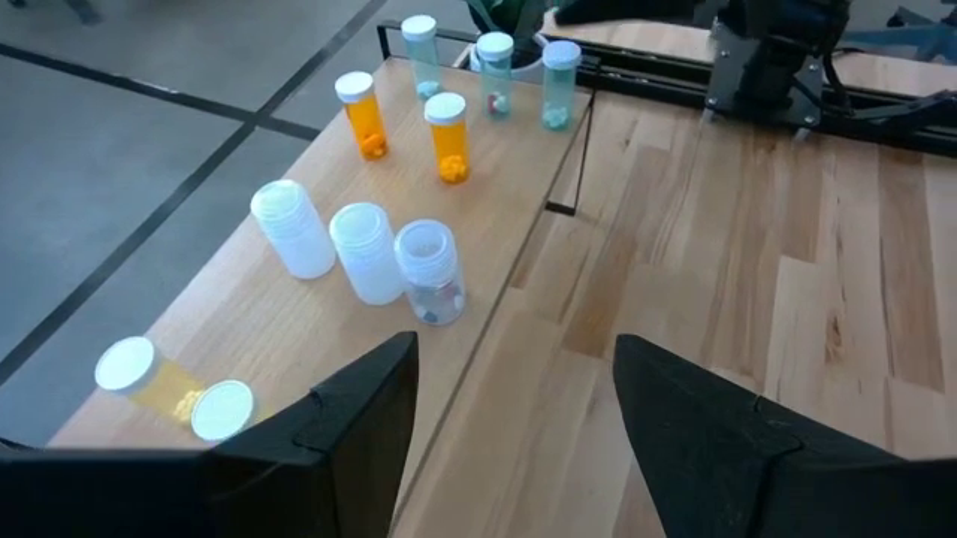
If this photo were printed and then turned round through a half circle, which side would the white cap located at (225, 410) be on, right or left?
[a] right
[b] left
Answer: a
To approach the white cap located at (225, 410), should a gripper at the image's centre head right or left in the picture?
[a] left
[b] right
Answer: a
